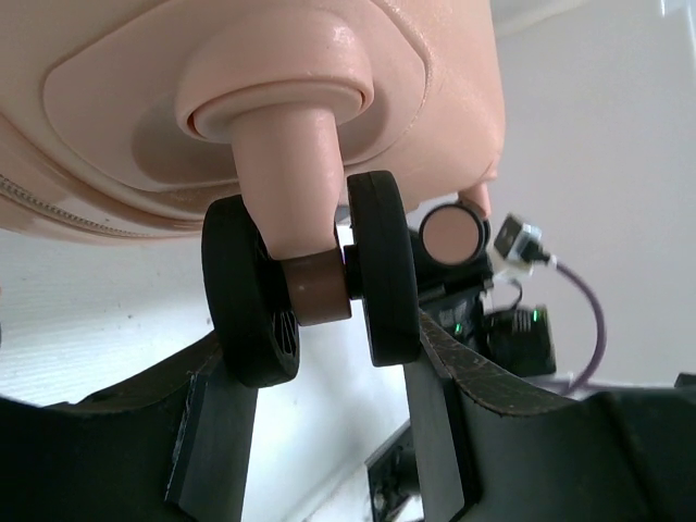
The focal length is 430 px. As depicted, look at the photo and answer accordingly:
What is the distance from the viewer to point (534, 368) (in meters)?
0.42

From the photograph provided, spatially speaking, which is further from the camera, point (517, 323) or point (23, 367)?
point (517, 323)

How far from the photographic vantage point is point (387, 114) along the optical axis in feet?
0.41

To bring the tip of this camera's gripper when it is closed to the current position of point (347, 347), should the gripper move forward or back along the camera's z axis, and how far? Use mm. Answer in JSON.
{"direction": "back", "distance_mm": 48}

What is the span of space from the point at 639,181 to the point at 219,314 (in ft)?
3.02

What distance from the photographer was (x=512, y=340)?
16.57 inches

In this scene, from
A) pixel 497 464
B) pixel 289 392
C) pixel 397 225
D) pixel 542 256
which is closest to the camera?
pixel 497 464

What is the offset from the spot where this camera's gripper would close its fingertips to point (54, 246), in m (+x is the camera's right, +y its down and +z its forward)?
(-0.160, -0.027, 0.090)

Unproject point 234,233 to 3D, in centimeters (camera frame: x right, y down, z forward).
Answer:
(-2.5, -0.7, 9.4)

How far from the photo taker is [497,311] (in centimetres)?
45.3

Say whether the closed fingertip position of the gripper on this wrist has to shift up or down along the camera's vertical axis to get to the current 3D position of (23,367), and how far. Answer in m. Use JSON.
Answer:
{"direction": "down", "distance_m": 0.036}

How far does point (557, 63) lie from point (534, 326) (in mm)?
675

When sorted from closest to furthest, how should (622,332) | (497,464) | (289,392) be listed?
(497,464)
(289,392)
(622,332)

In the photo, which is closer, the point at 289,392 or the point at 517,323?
the point at 289,392

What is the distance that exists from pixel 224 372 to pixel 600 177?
91.2cm

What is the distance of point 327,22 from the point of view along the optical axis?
0.275ft

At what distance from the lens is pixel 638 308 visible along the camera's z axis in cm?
79.3

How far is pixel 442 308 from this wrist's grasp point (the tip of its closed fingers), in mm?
278

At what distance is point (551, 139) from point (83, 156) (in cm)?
91.9

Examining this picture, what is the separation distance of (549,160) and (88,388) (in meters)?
0.88

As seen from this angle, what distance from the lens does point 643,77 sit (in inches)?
30.60

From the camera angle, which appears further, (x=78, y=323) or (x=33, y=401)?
(x=78, y=323)

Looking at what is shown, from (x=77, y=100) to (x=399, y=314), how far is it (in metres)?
0.09

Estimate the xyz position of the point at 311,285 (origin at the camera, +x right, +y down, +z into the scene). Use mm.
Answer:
(-9, 5, 102)

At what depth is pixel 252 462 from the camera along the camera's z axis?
0.05 m

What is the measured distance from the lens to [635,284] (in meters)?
0.79

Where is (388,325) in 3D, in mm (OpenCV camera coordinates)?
(10, 14, 100)
